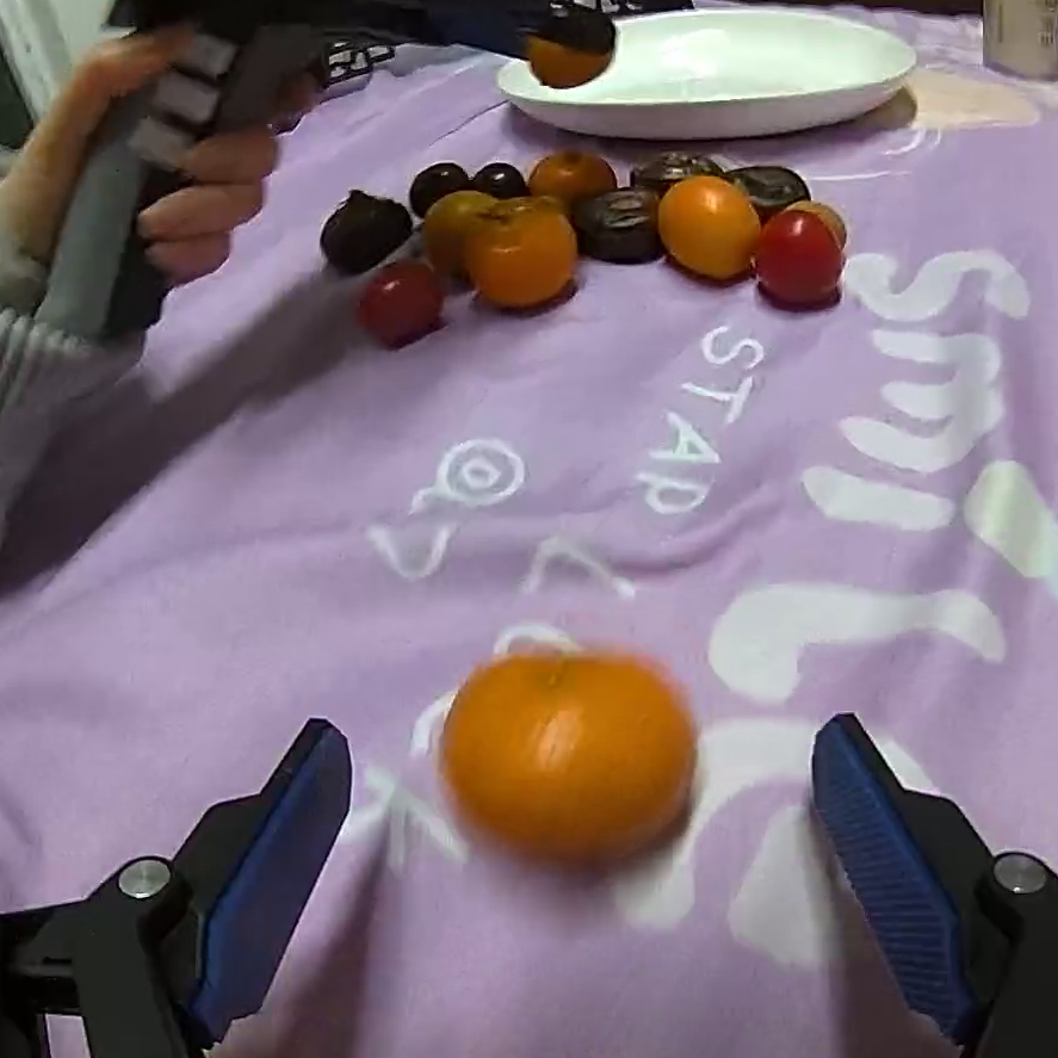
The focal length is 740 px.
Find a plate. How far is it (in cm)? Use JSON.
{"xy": [692, 72], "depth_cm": 42.8}
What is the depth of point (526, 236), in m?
0.24
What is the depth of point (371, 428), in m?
0.23
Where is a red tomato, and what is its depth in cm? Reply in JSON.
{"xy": [401, 303], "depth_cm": 24.9}
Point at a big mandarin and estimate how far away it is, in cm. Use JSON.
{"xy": [567, 755], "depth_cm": 11.3}
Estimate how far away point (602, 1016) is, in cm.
10.9
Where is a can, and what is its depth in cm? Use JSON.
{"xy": [1024, 12], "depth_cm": 36.0}
